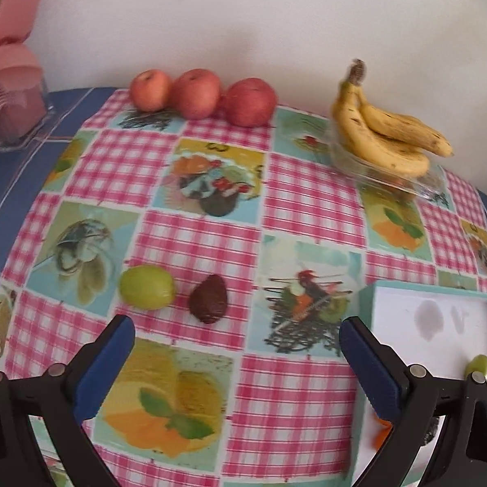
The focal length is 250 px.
**Question:** Would the dark brown fruit located at column 208, row 299 turn out too wide for fingers spreading to 80 mm?
A: Yes
B: No
**Answer:** B: No

**Question:** For horizontal centring in the photo, must the green fruit located at column 147, row 287 travel left or right?
A: right
B: left
**Answer:** A: right

**Question:** What is the camera-frame offset (left/right, up/down, forward/back) of the dark brown fruit located at column 208, row 299 relative to the green fruit located at column 147, row 287?
A: right: 50 mm; down: 10 mm; forward: 6 mm
B: left: 50 mm; down: 10 mm; forward: 6 mm
**Answer:** A: right: 50 mm; down: 10 mm; forward: 6 mm

